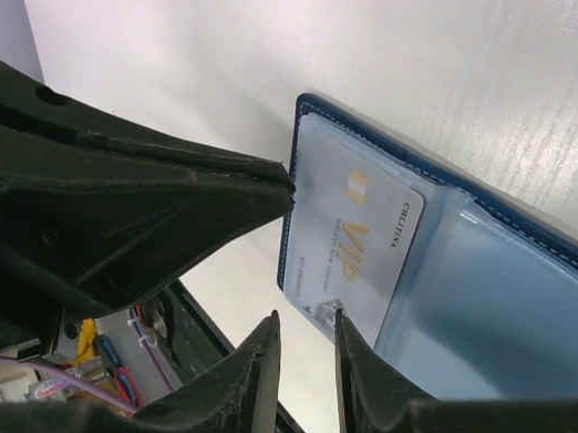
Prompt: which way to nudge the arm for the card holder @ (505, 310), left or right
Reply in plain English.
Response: To reach the card holder @ (505, 310), the hand has to go right.

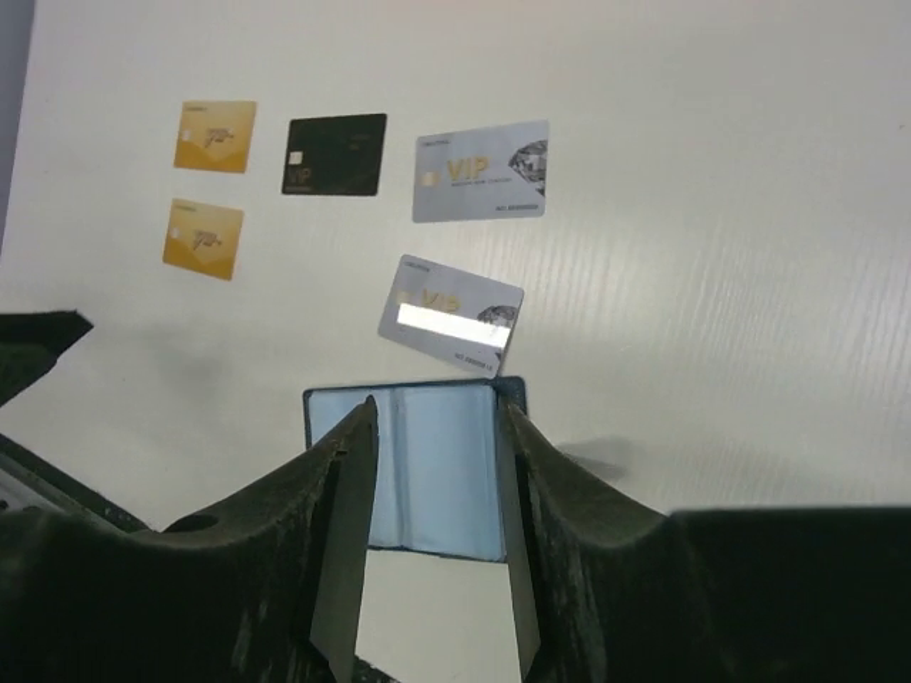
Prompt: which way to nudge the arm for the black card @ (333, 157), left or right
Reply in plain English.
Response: To reach the black card @ (333, 157), the hand has to go left.

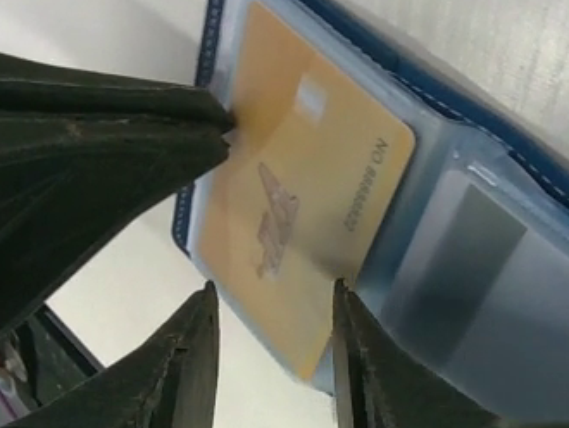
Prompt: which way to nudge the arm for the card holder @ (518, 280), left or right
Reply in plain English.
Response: To reach the card holder @ (518, 280), the hand has to go right.

